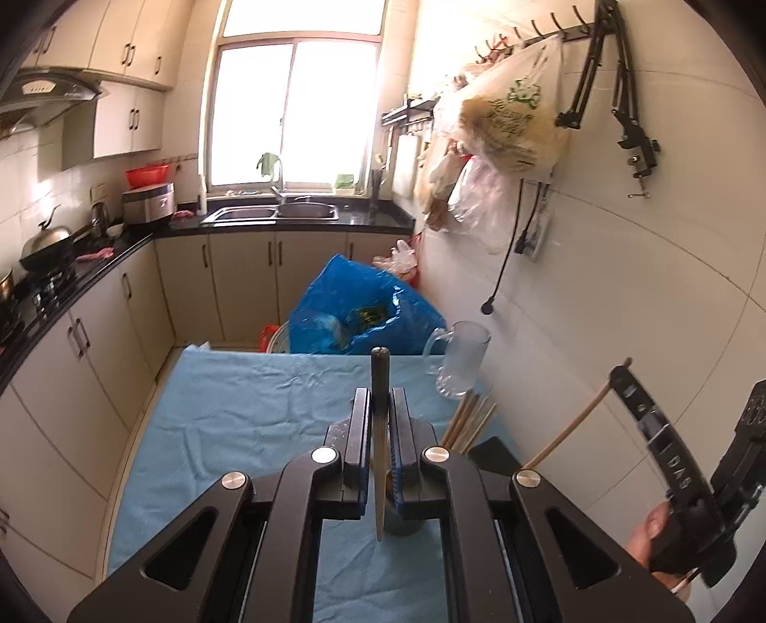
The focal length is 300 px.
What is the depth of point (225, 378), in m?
0.55
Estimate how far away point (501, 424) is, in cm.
54.5
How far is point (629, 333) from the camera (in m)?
0.36
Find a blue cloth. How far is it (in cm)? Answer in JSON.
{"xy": [249, 412], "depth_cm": 49.7}
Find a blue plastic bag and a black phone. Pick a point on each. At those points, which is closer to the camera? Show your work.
Blue plastic bag: at (359, 311), depth ≈ 95.6 cm
Black phone: at (493, 455), depth ≈ 47.1 cm
Compare the depths: 47.1 < 95.6
Closer to the camera: black phone
